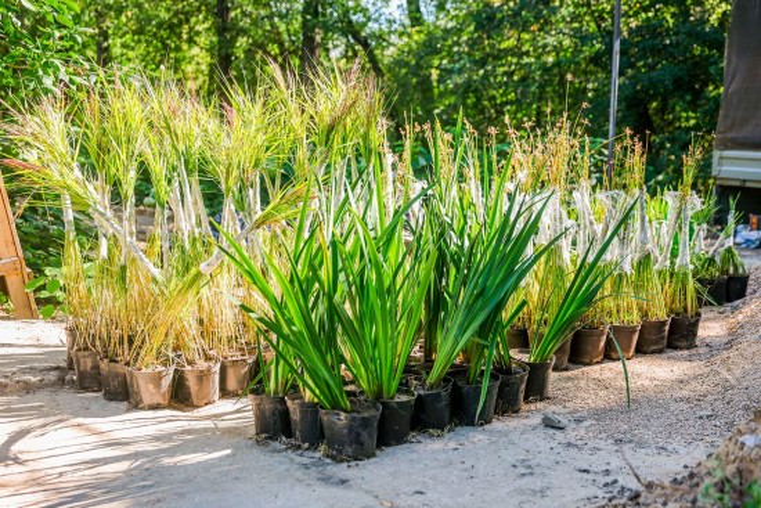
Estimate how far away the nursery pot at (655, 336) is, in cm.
491.8
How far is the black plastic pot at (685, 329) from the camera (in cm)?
505.9
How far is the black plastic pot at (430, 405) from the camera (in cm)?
346.1
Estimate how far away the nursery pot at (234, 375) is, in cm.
402.7
